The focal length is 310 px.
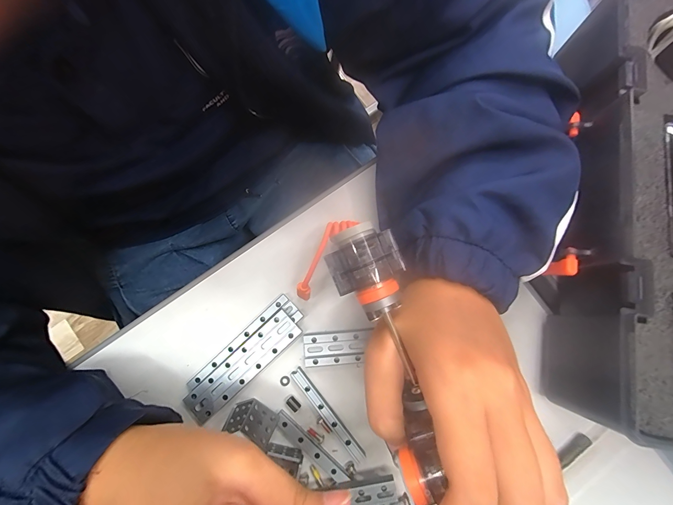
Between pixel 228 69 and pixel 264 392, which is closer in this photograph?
pixel 228 69

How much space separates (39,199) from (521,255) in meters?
0.328

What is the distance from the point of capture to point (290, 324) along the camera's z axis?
23.6cm

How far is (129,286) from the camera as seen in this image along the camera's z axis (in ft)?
1.301

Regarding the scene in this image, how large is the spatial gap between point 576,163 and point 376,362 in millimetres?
167

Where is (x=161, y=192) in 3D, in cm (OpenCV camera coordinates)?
(-17.0, -5.8, 30.6)

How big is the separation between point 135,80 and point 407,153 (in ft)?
0.606

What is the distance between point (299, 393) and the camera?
23.9cm

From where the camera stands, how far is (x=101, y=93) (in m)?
0.199

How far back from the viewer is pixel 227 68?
0.199m

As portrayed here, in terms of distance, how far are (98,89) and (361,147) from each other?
12.48 inches

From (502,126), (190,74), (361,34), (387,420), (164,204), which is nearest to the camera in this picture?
(387,420)

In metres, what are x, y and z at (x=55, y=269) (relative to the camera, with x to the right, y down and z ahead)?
(-0.260, 0.016, 0.290)

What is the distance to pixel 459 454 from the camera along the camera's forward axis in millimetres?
120

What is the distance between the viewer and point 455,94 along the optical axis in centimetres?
19.8

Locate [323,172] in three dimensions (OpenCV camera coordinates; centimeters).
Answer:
(-1.7, -10.7, 42.1)

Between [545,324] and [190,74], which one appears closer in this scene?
[190,74]

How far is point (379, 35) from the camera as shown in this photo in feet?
0.749

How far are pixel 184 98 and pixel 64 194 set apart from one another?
113mm

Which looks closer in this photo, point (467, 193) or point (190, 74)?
point (467, 193)

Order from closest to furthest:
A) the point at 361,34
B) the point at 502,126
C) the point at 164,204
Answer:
the point at 502,126, the point at 361,34, the point at 164,204

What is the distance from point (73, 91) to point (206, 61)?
0.080 metres

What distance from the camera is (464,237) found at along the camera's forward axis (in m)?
0.186
